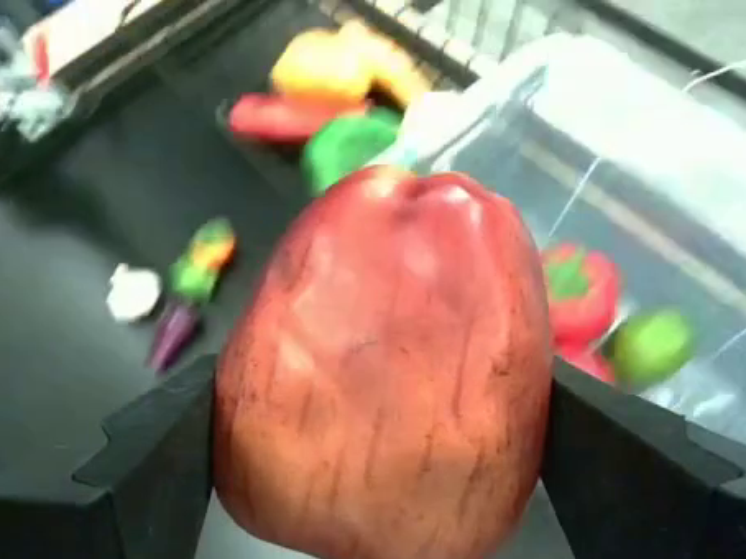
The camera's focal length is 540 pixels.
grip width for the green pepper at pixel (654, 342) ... 5 cm
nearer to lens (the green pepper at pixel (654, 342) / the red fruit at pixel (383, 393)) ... the red fruit
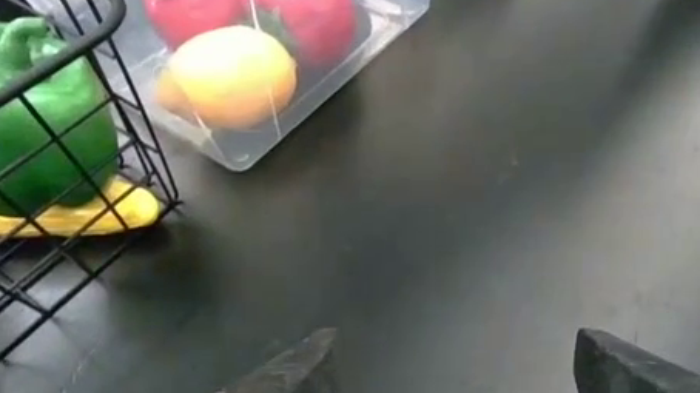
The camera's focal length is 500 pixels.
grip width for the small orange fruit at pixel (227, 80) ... 7 cm
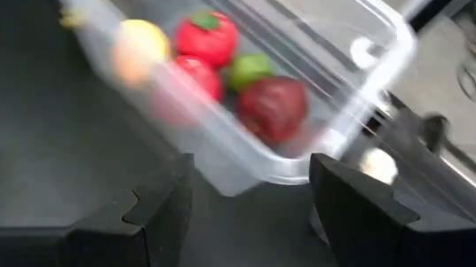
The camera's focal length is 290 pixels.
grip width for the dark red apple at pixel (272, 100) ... 7 cm
